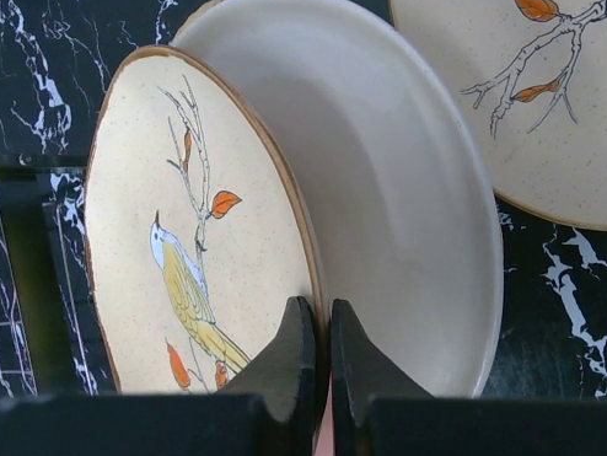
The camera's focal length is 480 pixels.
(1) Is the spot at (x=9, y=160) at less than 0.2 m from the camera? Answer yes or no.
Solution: no
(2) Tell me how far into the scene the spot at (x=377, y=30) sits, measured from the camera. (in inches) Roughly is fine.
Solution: 6
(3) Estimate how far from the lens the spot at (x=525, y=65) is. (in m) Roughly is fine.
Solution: 0.20
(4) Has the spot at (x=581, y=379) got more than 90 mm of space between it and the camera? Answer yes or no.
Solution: yes
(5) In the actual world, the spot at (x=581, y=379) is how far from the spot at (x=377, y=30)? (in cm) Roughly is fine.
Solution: 18
